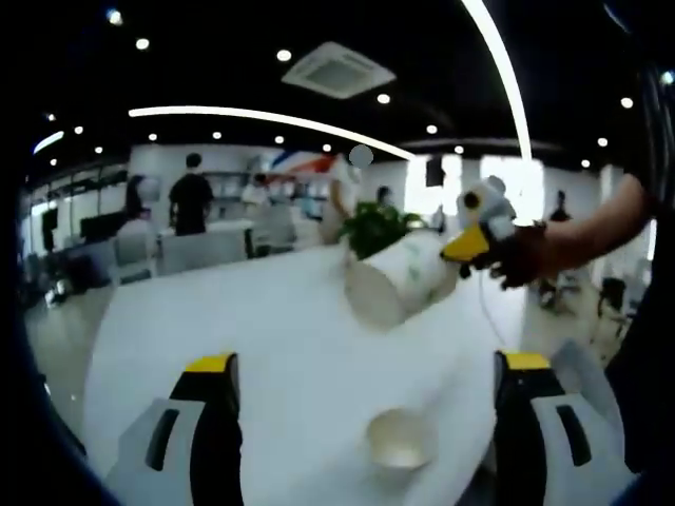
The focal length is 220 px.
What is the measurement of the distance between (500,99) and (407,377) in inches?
157.25

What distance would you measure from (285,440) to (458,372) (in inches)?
13.58

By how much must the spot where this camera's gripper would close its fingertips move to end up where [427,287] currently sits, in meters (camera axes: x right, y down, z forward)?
(0.053, -0.030, 0.038)

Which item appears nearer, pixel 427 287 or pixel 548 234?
pixel 427 287

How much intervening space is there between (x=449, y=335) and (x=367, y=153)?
6.275 m

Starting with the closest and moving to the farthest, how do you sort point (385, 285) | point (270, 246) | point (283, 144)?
point (385, 285)
point (270, 246)
point (283, 144)

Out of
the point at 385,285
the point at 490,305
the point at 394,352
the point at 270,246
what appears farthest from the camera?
the point at 270,246

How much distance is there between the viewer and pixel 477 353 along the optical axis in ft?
1.449

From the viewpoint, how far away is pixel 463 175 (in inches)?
192.72

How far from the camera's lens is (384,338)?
51.8cm

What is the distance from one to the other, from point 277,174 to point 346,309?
5253mm

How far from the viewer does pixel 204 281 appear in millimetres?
779

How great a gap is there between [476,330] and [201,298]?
0.879 m

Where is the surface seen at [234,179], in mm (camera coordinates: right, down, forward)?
(-2842, -1813, 4285)

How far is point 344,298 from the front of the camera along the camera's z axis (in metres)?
0.735

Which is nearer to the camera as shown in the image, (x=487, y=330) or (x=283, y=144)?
(x=487, y=330)

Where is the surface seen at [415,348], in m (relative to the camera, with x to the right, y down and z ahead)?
(0.126, 0.204, 0.480)

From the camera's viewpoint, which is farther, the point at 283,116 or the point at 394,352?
the point at 283,116

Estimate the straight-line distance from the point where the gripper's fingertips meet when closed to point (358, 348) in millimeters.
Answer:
384

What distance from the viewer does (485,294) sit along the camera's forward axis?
31.02 inches

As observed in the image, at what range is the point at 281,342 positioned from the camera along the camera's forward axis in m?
0.476

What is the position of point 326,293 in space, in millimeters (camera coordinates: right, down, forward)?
(-118, 118, 775)

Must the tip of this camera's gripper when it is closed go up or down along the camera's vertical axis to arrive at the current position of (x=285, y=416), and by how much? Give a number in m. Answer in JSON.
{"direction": "down", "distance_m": 0.197}

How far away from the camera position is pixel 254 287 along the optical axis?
77.9 centimetres

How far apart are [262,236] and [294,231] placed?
544mm

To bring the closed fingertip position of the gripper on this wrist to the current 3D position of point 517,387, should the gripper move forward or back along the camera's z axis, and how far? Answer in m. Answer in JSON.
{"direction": "back", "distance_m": 0.065}

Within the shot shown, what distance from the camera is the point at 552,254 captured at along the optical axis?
0.673 ft
